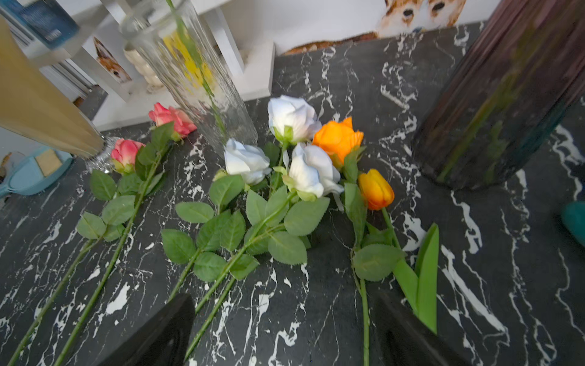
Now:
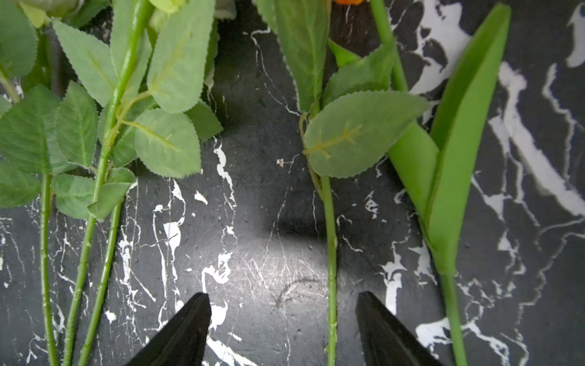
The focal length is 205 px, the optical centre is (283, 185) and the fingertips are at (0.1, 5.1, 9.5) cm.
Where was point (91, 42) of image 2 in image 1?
[260, 199]
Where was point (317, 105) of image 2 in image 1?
[359, 246]
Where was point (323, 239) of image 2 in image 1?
[360, 323]
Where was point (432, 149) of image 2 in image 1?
[415, 276]
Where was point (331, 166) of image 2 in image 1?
[366, 274]
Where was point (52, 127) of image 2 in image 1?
[221, 227]
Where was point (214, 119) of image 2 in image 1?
[308, 241]
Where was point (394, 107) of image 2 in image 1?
[394, 253]
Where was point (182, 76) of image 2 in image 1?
[304, 222]
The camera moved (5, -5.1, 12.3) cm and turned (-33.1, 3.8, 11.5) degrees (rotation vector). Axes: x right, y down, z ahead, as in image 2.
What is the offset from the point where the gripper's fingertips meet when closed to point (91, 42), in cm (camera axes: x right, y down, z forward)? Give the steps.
Match in image 1: (260, 199)
Lens distortion: small
Corrected for the turn = (260, 199) rotated by (33.1, -3.8, -11.5) degrees = (232, 78)
Parallax in x = 232 - 91 = 141 px
Pixels from centre = 232 - 283 = -51 px
Depth = (focal length · move right - pixels from centre · move ahead) / parallax = (205 · 5 - (-51) · 12.3) / 141 = (1025 - (-627.3)) / 141 = 1652.3 / 141 = 11.7 cm
Right of the camera ≈ -11.0 cm
Down from the camera ≈ -7.6 cm
Offset = (right, down, depth) - fingertips = (-11.0, -7.6, 11.7) - (0.1, 5.1, 9.5) = (-11.1, -12.7, 2.2) cm
If I closed now, would that point be between the fingertips? no
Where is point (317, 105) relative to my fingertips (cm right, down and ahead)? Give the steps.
Match in image 1: (359, 246)
Lens distortion: small
Corrected for the turn = (359, 246) rotated by (33.1, -3.8, -11.5) degrees = (343, 110)
Parallax in x = 343 - 317 = 26 px
Pixels from centre = 343 - 283 = 60 px
Depth = (focal length · move right - pixels from centre · move ahead) / parallax = (205 · 5 - 60 · 12.3) / 26 = (1025 - 738) / 26 = 287 / 26 = 11.0 cm
Right of the camera ≈ 1.8 cm
Down from the camera ≈ -4.0 cm
Offset = (right, down, depth) - fingertips = (1.8, -4.0, 11.0) - (0.1, 5.1, 9.5) = (1.7, -9.1, 1.5) cm
If I closed now, would that point be between the fingertips? no
